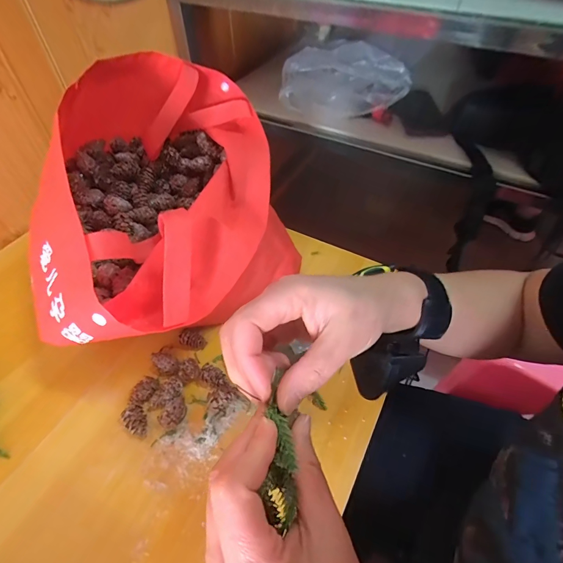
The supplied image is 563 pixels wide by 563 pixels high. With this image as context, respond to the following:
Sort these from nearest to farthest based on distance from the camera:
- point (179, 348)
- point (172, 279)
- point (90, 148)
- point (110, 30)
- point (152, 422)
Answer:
point (172, 279) → point (152, 422) → point (179, 348) → point (90, 148) → point (110, 30)

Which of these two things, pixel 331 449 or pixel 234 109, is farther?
pixel 234 109

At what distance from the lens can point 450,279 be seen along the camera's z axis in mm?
306

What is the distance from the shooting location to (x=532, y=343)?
0.320 m

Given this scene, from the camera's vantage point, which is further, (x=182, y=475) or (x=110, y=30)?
(x=110, y=30)

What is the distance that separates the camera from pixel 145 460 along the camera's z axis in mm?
346

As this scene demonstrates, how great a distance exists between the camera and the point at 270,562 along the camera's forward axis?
133 millimetres

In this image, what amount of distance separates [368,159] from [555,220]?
1.060 feet

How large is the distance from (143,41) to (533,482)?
0.836 m

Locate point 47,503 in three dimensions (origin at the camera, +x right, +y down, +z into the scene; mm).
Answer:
(-223, 211, 327)

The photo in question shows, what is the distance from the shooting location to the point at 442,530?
15.00 inches

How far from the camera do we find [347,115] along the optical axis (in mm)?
667

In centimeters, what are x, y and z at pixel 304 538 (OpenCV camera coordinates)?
(1.1, 11.9, 16.0)

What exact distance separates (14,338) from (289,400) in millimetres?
408

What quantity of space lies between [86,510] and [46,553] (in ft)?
0.132

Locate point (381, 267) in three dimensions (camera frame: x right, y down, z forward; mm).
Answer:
(144, -20, 494)

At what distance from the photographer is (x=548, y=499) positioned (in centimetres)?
19.2

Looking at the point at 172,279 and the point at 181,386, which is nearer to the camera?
the point at 172,279

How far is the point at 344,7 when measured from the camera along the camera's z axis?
49.3 cm

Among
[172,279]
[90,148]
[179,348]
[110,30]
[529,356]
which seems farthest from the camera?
[110,30]

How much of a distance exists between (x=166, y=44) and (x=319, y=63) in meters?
0.303

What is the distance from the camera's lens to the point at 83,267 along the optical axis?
27.7 centimetres

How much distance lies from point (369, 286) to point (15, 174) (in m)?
0.579
